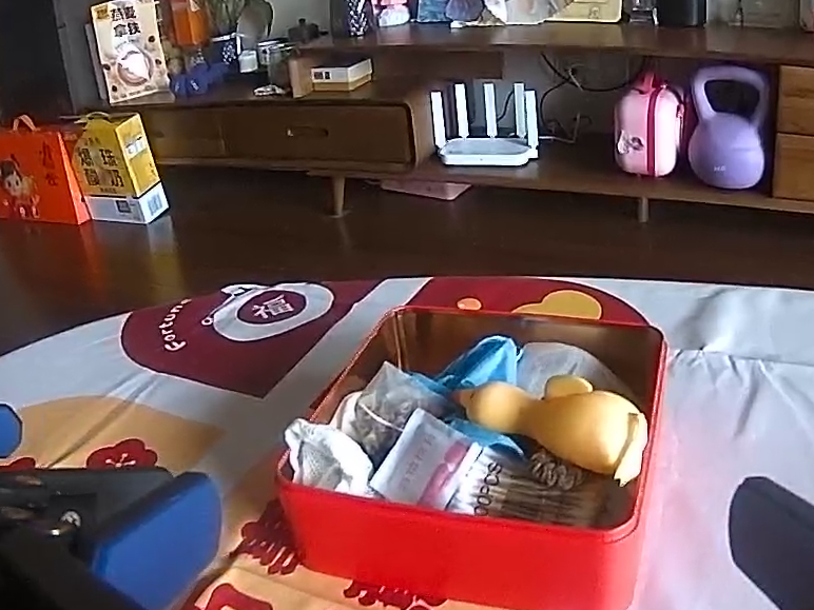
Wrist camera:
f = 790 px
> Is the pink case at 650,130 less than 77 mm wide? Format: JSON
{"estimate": false}
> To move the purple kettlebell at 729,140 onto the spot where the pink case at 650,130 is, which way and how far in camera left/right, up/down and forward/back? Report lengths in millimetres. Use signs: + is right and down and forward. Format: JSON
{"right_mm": -160, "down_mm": -32, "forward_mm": 72}
